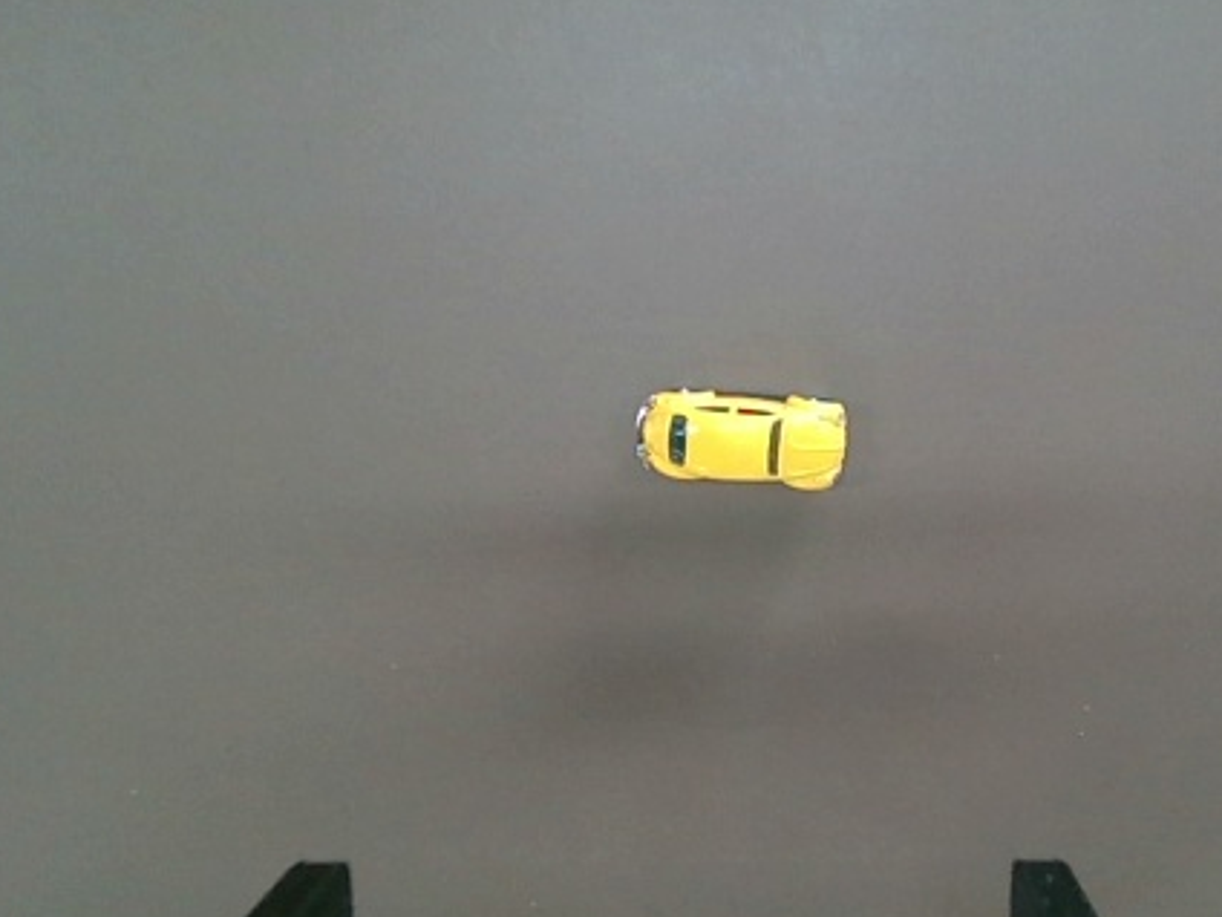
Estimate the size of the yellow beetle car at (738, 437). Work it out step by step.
True size ≈ 10.9 cm
Opposite edges: (637, 431), (847, 445)
Apparent size = √((847 − 637)² + (445 − 431)²) = 210 px
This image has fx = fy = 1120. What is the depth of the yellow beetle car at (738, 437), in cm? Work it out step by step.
Depth = focal length × true size ÷ apparent size = 1120 × 10.9 ÷ 210 = 58.1 cm
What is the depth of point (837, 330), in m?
0.591
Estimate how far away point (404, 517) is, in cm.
61.4
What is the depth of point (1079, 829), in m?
0.647
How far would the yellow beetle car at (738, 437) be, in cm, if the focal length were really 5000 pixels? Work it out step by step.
Depth = focal length × true size ÷ apparent size = 5000 × 10.9 ÷ 210 = 259.5 cm
